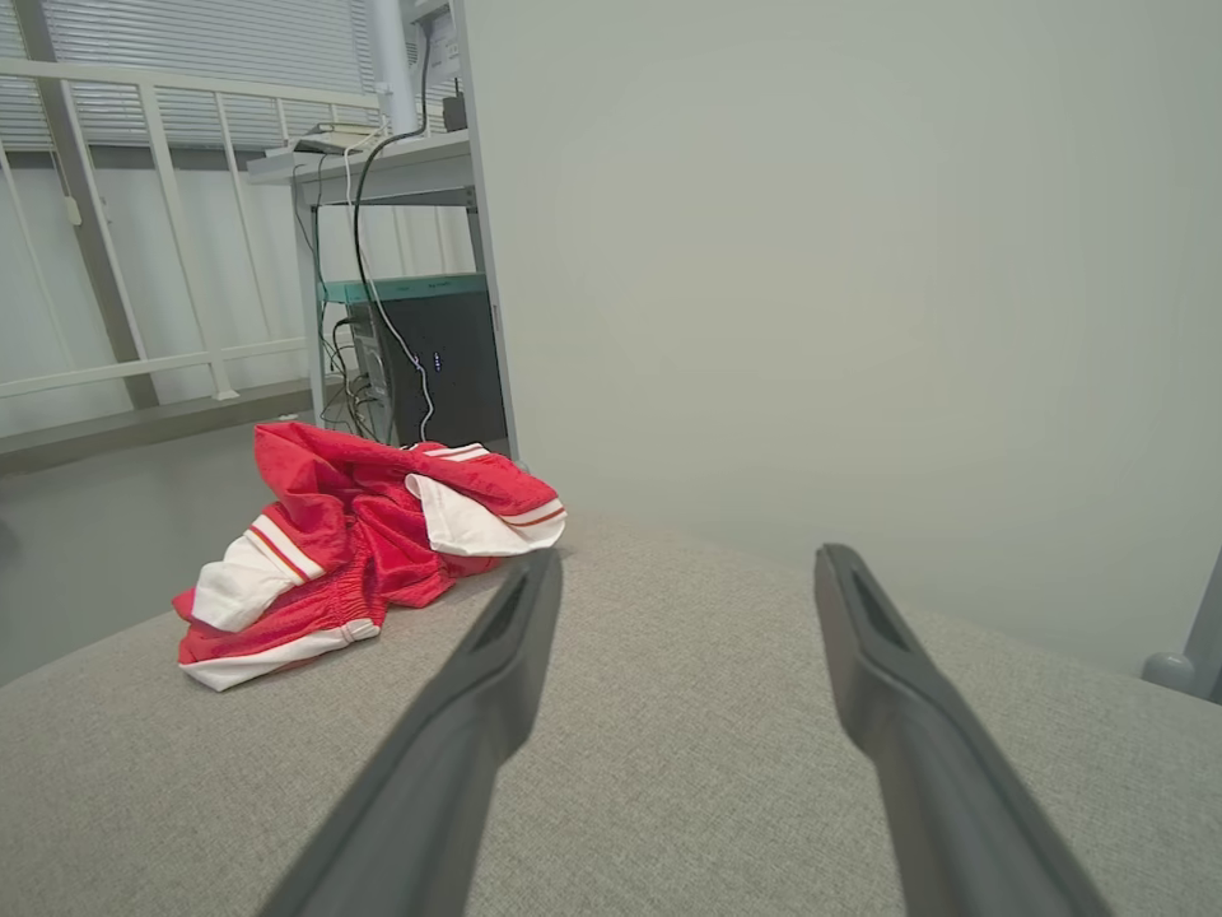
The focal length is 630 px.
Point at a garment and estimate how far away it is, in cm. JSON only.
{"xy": [393, 520], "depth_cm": 43.9}
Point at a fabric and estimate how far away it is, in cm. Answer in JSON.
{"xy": [122, 794], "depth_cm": 28.7}
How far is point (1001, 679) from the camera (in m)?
0.349
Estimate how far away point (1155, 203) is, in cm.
48.2
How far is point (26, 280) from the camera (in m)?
2.071
